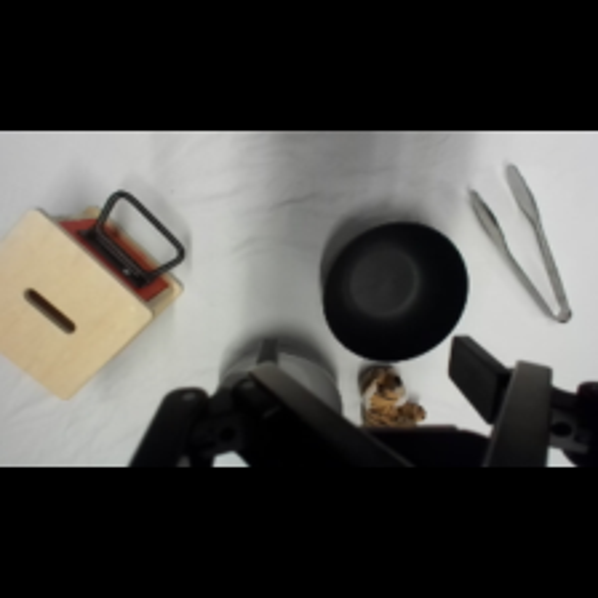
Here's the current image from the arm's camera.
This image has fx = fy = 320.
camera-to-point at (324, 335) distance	47.3 cm.
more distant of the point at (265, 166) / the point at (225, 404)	The point at (265, 166).
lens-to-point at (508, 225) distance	43.4 cm.
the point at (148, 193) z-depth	40.9 cm.
